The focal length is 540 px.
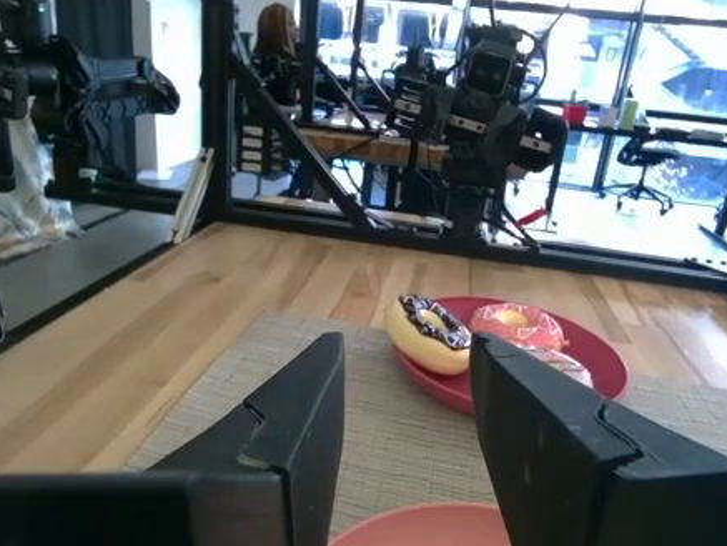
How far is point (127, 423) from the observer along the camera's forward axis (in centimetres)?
36.3

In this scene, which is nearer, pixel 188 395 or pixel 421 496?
pixel 421 496

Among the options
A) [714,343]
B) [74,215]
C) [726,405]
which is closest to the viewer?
[726,405]

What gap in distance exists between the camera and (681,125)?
3619mm

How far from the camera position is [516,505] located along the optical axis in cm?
8.3

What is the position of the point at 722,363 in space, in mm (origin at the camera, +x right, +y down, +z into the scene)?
(350, 88, 519)

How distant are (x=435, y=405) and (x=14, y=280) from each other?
44.9 cm

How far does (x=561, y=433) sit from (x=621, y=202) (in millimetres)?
4084

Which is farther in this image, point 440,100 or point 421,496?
point 440,100

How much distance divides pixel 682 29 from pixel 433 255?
3723mm

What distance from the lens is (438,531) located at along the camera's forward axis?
10.72 inches

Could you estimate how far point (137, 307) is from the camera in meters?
0.52

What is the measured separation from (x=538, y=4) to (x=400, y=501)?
4.07m

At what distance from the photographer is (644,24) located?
352.4 centimetres

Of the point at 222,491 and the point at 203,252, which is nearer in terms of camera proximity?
the point at 222,491

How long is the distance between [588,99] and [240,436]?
4165 mm

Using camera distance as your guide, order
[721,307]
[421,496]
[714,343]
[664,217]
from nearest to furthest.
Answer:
[421,496]
[714,343]
[721,307]
[664,217]

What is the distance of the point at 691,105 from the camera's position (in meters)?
3.58

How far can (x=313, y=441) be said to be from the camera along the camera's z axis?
0.234 ft

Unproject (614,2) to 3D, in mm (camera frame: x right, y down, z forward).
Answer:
(1655, -1779, 3517)

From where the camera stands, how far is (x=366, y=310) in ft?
1.85

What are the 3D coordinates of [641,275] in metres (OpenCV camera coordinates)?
(0.377, 0.004, 0.727)

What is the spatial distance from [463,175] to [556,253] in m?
0.17
